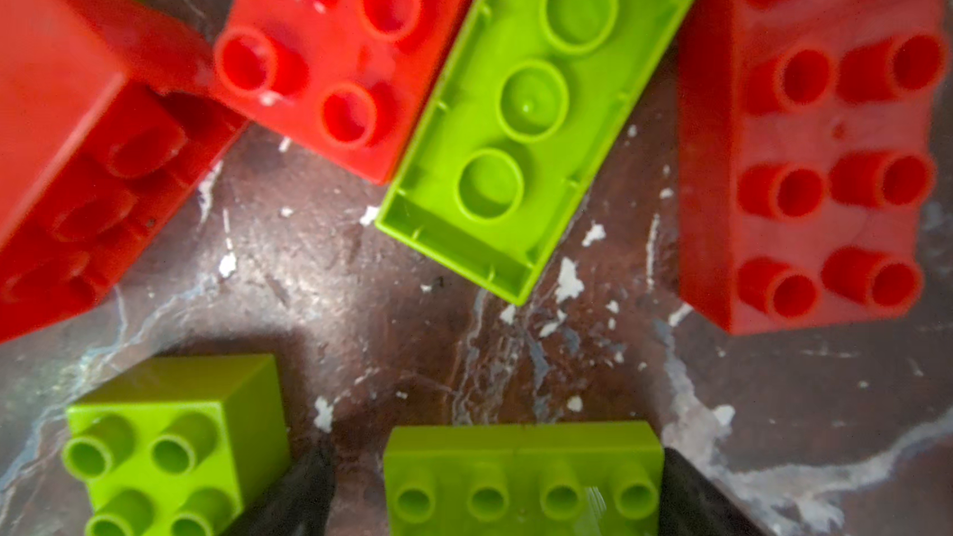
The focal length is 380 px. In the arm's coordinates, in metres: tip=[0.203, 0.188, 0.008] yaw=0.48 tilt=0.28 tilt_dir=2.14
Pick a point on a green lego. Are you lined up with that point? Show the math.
Green lego: at (523, 497)
Where the gripper would land: (480, 464)
Error right in the image ≈ 0.009 m
Error up in the image ≈ 0.001 m
Image right, in the arm's axes = (cos(yaw), sin(yaw)) = (cos(0.48), sin(0.48)) = (0.887, 0.462)
Image up, in the arm's axes = (-sin(yaw), cos(yaw)) = (-0.462, 0.887)
Move = error right * image right + error up * image up = 0.009 * (0.887, 0.462) + 0.001 * (-0.462, 0.887) = (0.008, 0.005) m
New position = tip + move = (0.203, 0.188) + (0.008, 0.005) = (0.211, 0.193) m
Distance to move = sqrt(0.008^2 + 0.005^2) = 0.009 m
Lined up (within 0.02 m)? 0.009 < 0.02, so yes
